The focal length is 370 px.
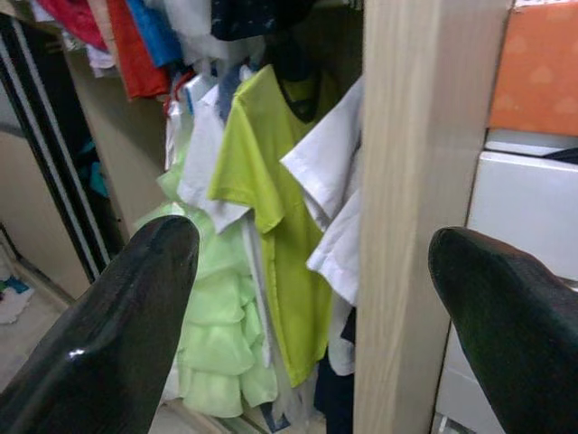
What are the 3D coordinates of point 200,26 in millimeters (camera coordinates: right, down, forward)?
(-117, -238, 462)

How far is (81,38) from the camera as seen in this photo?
1.823 feet

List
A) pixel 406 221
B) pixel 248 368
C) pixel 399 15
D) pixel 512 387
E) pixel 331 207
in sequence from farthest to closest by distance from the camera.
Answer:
pixel 248 368
pixel 331 207
pixel 406 221
pixel 399 15
pixel 512 387

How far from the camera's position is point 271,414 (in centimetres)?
70.4

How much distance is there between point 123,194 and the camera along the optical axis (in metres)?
0.921

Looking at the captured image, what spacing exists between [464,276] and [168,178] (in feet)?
2.025

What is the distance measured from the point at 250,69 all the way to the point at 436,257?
1.595ft

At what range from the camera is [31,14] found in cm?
60.3

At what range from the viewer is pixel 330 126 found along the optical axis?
0.358 m

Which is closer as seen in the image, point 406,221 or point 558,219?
point 406,221

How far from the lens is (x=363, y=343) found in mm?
335

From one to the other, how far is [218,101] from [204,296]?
0.323m

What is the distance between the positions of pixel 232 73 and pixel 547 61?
0.375 meters

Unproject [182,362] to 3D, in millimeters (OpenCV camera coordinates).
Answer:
(-210, 278, 691)

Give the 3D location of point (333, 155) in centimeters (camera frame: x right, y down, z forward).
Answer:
(3.9, -5.8, 35.7)

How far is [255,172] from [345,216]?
8.22 inches

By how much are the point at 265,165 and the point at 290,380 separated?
0.394m

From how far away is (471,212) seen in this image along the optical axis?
1.522ft

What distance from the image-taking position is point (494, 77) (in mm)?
397

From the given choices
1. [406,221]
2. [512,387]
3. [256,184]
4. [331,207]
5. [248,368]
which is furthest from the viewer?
[248,368]

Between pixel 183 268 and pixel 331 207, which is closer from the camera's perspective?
pixel 183 268

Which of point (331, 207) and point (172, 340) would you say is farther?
point (331, 207)

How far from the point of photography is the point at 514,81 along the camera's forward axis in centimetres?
39.7
